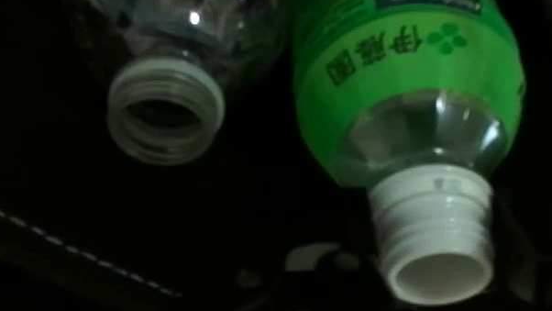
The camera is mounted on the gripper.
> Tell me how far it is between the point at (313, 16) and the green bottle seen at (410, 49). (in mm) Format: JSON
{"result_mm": 32}
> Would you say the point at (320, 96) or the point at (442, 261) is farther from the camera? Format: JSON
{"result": "point at (320, 96)"}
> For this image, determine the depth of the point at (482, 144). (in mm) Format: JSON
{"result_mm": 161}
